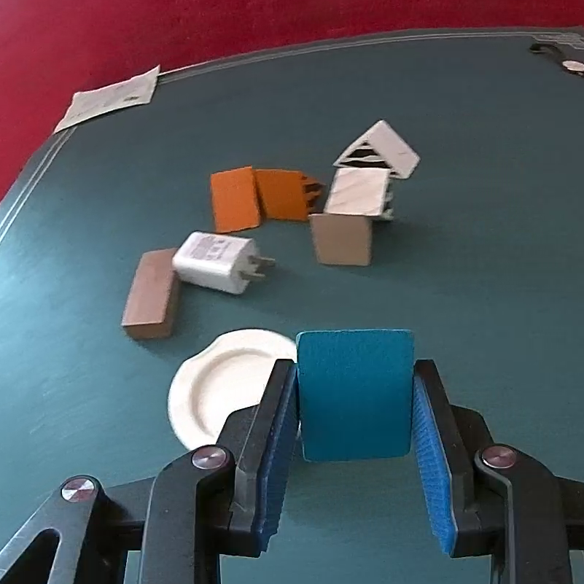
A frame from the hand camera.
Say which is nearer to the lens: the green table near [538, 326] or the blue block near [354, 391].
the blue block
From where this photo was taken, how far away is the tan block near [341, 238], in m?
approx. 0.242 meters
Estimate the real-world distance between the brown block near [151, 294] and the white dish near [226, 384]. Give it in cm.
approx. 8.4 centimeters
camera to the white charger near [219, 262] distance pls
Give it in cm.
approx. 23.5 centimeters
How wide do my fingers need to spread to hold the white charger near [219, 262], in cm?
approx. 3.2 centimeters
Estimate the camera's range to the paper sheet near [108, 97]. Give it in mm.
approx. 494 millimeters
